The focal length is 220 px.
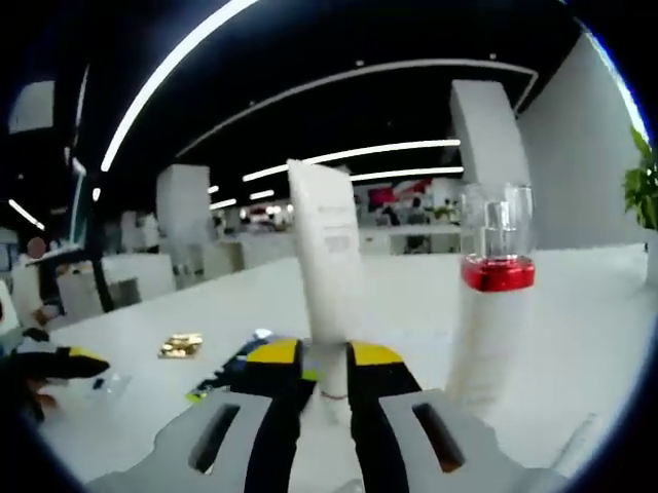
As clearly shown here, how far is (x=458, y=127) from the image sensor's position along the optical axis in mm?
2079

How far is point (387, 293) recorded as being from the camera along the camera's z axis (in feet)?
1.679

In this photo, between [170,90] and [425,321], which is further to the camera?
[170,90]

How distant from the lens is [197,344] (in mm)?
259

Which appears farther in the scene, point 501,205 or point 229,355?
point 229,355

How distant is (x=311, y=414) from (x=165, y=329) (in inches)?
12.61

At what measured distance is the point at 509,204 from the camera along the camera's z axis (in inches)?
2.92

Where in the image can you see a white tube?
(327, 262)

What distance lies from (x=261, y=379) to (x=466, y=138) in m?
2.724

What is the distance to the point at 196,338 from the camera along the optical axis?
10.78 inches

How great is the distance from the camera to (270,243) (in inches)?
108.96

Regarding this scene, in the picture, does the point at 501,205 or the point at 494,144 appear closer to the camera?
the point at 501,205

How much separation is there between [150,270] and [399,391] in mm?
2210

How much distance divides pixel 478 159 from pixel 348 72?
1.744 metres

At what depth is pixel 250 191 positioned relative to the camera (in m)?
4.484

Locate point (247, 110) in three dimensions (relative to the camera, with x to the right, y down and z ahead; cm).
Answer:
(-112.3, -193.1, 253.0)

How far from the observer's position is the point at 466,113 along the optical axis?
5.599ft

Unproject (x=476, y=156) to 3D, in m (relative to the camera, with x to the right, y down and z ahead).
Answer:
(1.562, -0.928, 1.735)

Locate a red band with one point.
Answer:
(498, 274)
